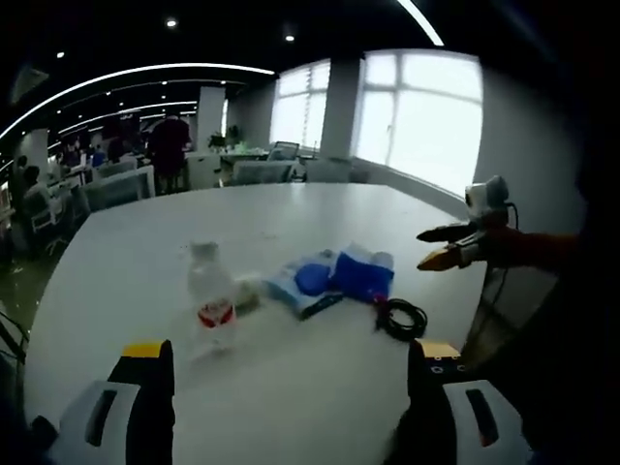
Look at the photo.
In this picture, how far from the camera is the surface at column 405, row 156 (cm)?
207.9
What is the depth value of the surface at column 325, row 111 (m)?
2.737
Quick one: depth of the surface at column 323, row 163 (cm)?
169.0
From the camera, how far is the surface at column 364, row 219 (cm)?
71.5
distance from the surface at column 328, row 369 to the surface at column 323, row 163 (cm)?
169.4
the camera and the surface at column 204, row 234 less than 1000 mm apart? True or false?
True.
